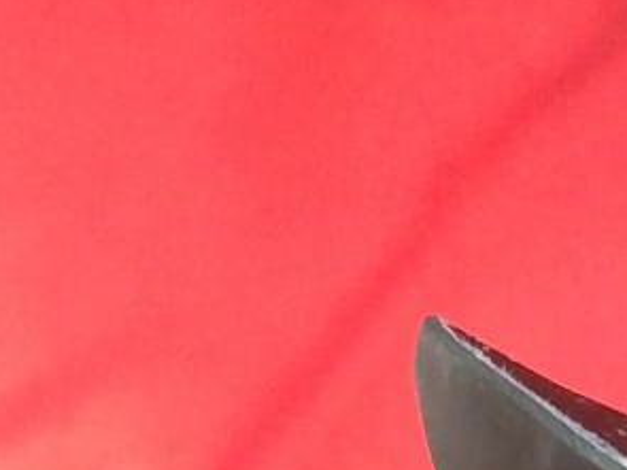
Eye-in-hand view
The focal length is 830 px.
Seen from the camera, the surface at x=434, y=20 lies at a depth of 24.2 centimeters.
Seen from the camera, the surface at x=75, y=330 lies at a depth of 27.2 centimeters.
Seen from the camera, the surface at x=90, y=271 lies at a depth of 26.5 centimeters.
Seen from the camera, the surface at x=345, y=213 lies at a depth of 26.0 centimeters.
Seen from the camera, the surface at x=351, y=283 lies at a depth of 26.8 centimeters.
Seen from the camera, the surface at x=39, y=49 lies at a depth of 24.2 centimeters.
